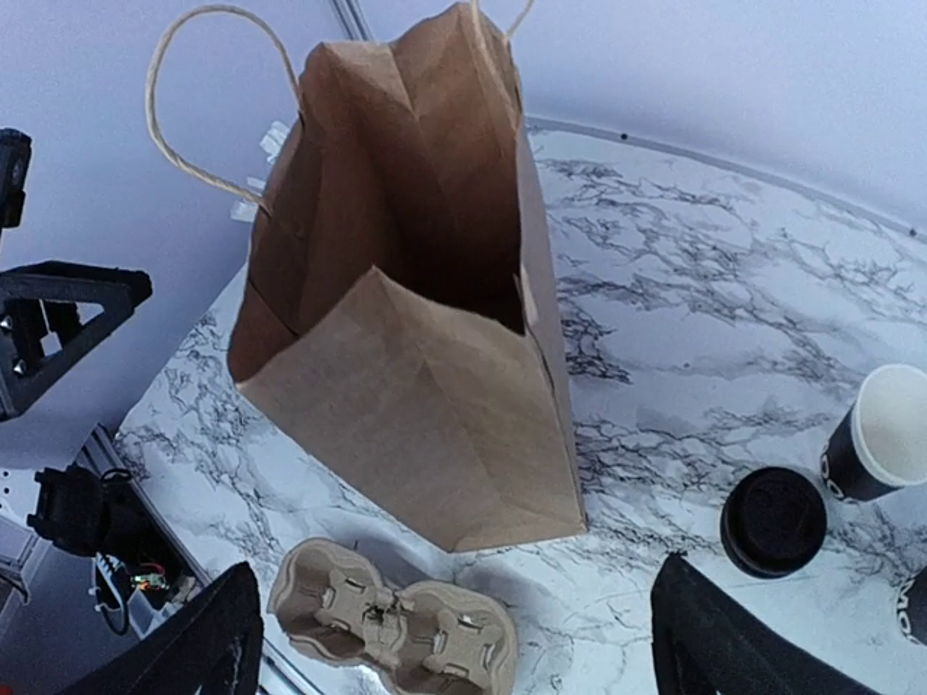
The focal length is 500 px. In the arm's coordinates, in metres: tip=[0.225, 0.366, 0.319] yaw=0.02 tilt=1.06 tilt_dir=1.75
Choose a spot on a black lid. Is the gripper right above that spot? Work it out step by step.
Black lid: at (774, 517)
Spot straight below the gripper: (567, 620)
Gap right in the picture ≈ 0.168 m
Gap up in the picture ≈ 0.049 m
Picture right, in the arm's axes = (cos(yaw), sin(yaw)) = (cos(0.02), sin(0.02)) = (1.000, 0.020)
Picture up, in the arm's axes = (-sin(yaw), cos(yaw)) = (-0.020, 1.000)
Move = gap right × picture right + gap up × picture up = 0.168 × (1.000, 0.020) + 0.049 × (-0.020, 1.000) = (0.167, 0.052) m
New position = tip + move = (0.225, 0.366) + (0.167, 0.052) = (0.392, 0.418) m
Length of the move = √(0.167² + 0.052²) = 0.175 m
Lined up (within 0.02 m)? 0.175 ≥ 0.02, so no
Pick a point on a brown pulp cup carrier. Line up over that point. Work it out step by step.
Brown pulp cup carrier: at (436, 637)
Spot straight below the gripper: (567, 620)
Gap right in the picture ≈ -0.104 m
Gap up in the picture ≈ -0.009 m
Picture right, in the arm's axes = (cos(yaw), sin(yaw)) = (cos(0.02), sin(0.02)) = (1.000, 0.020)
Picture up, in the arm's axes = (-sin(yaw), cos(yaw)) = (-0.020, 1.000)
Move = gap right × picture right + gap up × picture up = -0.104 × (1.000, 0.020) + (-0.009) × (-0.020, 1.000) = (-0.104, -0.011) m
New position = tip + move = (0.225, 0.366) + (-0.104, -0.011) = (0.121, 0.355) m
Length of the move = √((-0.104)² + (-0.011)²) = 0.105 m
Lined up to begin with (within 0.02 m)? 0.105 ≥ 0.02, so no
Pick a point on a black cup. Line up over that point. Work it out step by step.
Black cup: at (874, 456)
Spot straight below the gripper: (567, 620)
Gap right in the picture ≈ 0.222 m
Gap up in the picture ≈ 0.058 m
Picture right, in the arm's axes = (cos(yaw), sin(yaw)) = (cos(0.02), sin(0.02)) = (1.000, 0.020)
Picture up, in the arm's axes = (-sin(yaw), cos(yaw)) = (-0.020, 1.000)
Move = gap right × picture right + gap up × picture up = 0.222 × (1.000, 0.020) + 0.058 × (-0.020, 1.000) = (0.221, 0.062) m
New position = tip + move = (0.225, 0.366) + (0.221, 0.062) = (0.446, 0.428) m
Length of the move = √(0.221² + 0.062²) = 0.230 m
Lined up to begin with (within 0.02 m)? 0.230 ≥ 0.02, so no
